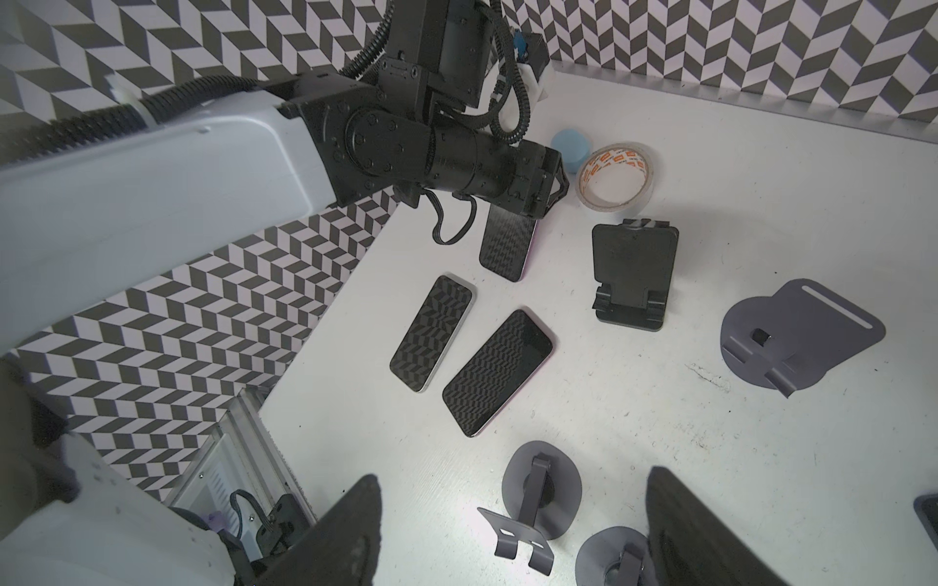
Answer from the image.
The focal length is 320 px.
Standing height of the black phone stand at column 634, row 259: 114 millimeters
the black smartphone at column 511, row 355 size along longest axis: 145 millimeters
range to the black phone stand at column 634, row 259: 294 millimeters
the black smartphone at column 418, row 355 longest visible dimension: 145 millimeters
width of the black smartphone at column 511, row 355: 67 millimeters
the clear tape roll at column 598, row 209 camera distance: 393 millimeters
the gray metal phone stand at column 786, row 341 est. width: 65 millimeters
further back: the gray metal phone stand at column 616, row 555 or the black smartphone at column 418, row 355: The black smartphone
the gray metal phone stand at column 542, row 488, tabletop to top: 73 millimeters
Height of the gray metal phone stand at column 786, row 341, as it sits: 110 millimeters
